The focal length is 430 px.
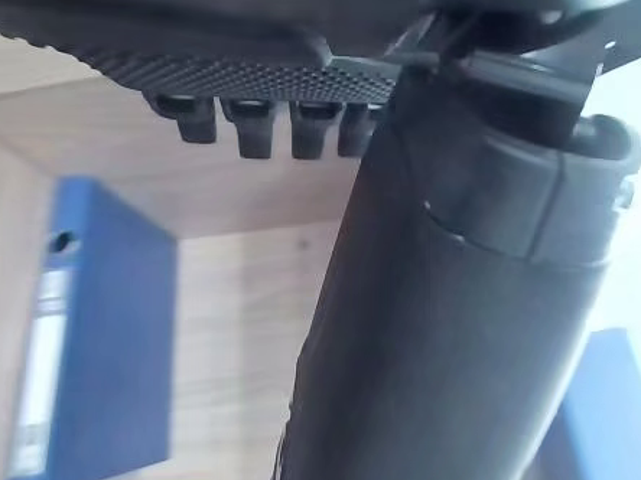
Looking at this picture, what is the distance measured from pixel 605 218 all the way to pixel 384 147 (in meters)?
0.03

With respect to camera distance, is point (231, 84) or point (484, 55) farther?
point (231, 84)

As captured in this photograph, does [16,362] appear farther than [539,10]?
Yes

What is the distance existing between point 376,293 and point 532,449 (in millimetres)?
33

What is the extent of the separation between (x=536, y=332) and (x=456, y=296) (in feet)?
0.04

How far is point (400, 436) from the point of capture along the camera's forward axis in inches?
2.46

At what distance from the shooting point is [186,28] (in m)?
0.05

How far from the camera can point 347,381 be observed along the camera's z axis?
6.6cm

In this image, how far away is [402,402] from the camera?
61 millimetres

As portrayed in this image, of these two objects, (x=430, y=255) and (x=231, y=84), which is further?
(x=231, y=84)

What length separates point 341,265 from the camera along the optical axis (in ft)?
0.23

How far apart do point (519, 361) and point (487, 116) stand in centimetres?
3.3

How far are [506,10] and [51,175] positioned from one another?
1.651ft

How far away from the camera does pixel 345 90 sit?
92mm

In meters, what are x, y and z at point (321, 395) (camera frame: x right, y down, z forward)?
(0.000, 0.025, 0.071)

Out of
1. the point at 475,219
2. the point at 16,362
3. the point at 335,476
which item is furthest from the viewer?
the point at 16,362

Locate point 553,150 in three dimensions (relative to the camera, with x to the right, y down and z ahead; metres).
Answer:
(0.026, -0.010, 0.049)

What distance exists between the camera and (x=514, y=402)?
61 millimetres

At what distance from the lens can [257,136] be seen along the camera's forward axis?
200 millimetres

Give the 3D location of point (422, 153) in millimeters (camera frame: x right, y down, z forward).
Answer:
(13, -11, 56)

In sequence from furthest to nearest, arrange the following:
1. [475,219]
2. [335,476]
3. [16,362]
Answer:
[16,362], [335,476], [475,219]

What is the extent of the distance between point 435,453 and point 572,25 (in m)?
0.06

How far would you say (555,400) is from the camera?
61 mm
